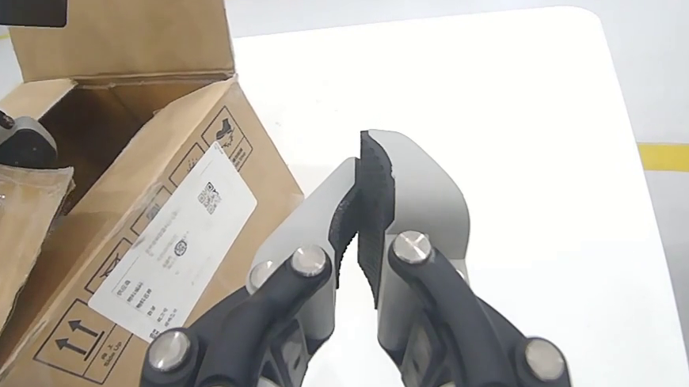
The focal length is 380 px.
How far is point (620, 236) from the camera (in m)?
0.294
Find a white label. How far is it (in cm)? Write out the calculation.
Location: (162, 275)
Edge pixels: (123, 327), (241, 177)
Span in pixels = √((241 - 123)² + (327 - 177)²) = 191 px
Physical span ≈ 12.4 cm
Distance from the camera = focal length × physical span / span in pixels = 380 × 12.4 / 191 = 24.7 cm
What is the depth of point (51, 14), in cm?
22.5
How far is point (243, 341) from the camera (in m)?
0.067
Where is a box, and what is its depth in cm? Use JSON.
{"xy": [138, 95], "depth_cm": 33.5}
